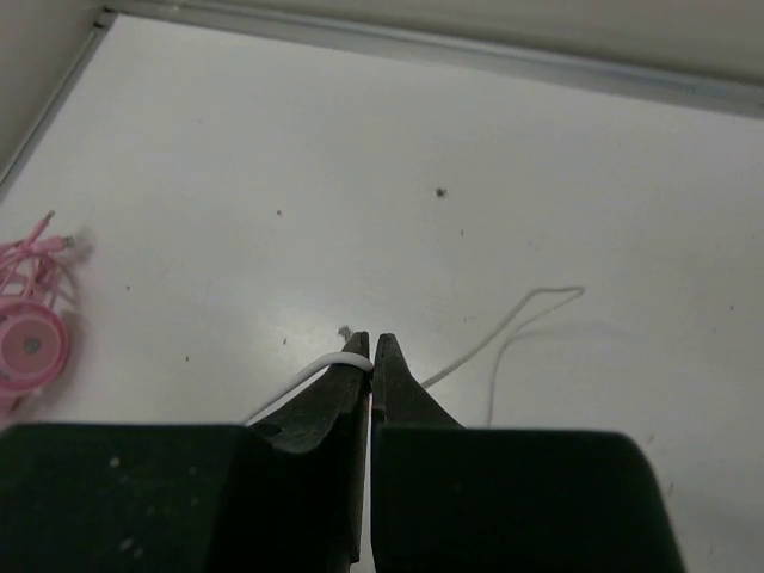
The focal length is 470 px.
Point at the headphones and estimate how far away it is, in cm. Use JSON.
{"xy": [32, 333], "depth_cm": 47.4}
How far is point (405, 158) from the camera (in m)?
0.488
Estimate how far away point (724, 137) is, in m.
0.409
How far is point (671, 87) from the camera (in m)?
0.438
